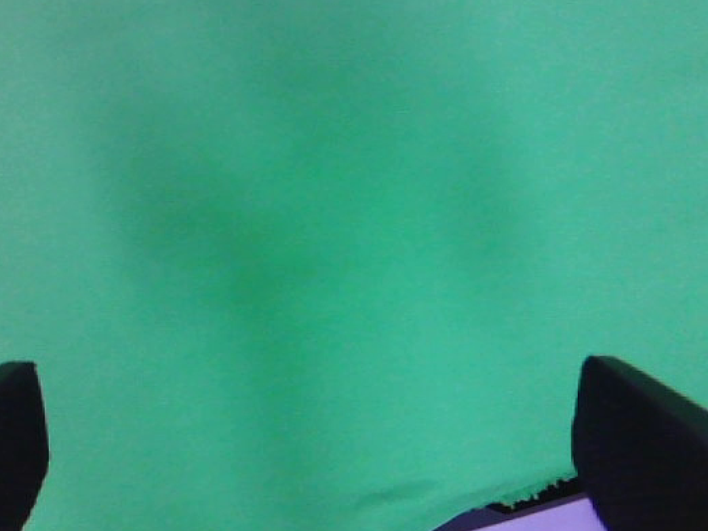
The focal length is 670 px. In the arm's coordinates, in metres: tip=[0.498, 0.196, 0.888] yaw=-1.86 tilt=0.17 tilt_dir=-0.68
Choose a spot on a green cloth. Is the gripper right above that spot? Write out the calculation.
Green cloth: pixel (307, 211)
Spot straight below the gripper: (283, 242)
Error right in the picture ~ 0.009 m
Error up in the picture ~ 0.012 m
Picture right, in the arm's axes = (cos(yaw), sin(yaw)) = (cos(-1.86), sin(-1.86)) = (-0.285, -0.958)
Picture up, in the arm's axes = (-sin(yaw), cos(yaw)) = (0.958, -0.285)
Move = error right * picture right + error up * picture up = 0.009 * (-0.285, -0.958) + 0.012 * (0.958, -0.285) = (0.009, -0.012) m
Goal = tip + move = (0.498, 0.196) + (0.009, -0.012) = (0.507, 0.184) m
Distance to move = sqrt(0.009**2 + (-0.012)**2) = 0.015 m
Lined up (within 0.02 m)? 0.015 < 0.02, so yes
